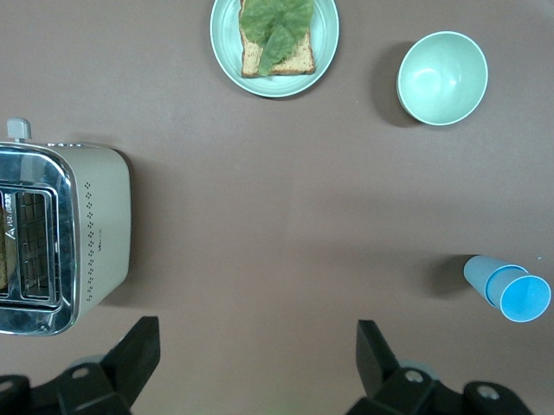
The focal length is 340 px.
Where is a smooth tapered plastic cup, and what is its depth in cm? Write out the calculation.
Location: (518, 293)
Endpoints: (509, 318), (526, 272)
Apparent span = sqrt((526 - 509)^2 + (318 - 272)^2) = 49 px
Physical span: about 7.6 cm
Depth = focal length * physical span / apparent span = 340 * 7.6 / 49 = 52.7 cm
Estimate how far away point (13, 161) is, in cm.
39.7
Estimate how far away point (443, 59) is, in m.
0.528
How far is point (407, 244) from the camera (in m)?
0.603
